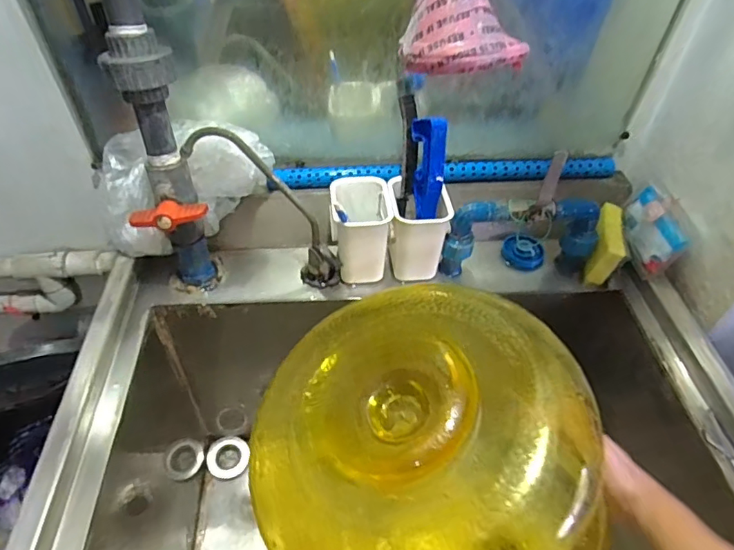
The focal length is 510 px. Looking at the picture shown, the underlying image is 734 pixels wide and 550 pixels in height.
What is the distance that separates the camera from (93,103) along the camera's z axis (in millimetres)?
650

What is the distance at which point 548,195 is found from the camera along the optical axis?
59.4 centimetres

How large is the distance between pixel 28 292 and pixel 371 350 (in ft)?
2.44

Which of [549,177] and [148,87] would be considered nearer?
[148,87]

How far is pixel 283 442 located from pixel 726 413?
47.5 centimetres

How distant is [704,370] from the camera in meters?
0.58

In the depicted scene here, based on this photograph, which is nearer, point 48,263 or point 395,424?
point 395,424

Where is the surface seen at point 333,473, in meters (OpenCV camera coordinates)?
(-0.023, 0.135, 0.350)

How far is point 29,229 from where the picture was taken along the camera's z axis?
30.34 inches

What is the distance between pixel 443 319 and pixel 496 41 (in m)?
0.20

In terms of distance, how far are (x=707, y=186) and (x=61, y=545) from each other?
0.78 m

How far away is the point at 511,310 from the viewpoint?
0.39 meters

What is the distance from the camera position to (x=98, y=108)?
0.66m

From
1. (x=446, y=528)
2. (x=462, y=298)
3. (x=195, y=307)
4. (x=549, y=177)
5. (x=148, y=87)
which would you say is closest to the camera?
(x=446, y=528)

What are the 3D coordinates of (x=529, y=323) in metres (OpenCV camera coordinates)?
(0.121, 0.036, 0.383)

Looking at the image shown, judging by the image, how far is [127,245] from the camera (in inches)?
25.59

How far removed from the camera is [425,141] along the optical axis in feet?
1.99

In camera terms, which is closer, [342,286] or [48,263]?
[342,286]

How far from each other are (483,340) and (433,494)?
0.11 metres

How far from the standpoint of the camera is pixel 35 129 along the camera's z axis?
673 millimetres

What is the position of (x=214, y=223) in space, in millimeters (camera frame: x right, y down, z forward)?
(-200, -68, 670)

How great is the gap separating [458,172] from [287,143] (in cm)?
23.9

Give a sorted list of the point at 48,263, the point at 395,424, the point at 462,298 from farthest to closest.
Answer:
the point at 48,263 > the point at 462,298 > the point at 395,424
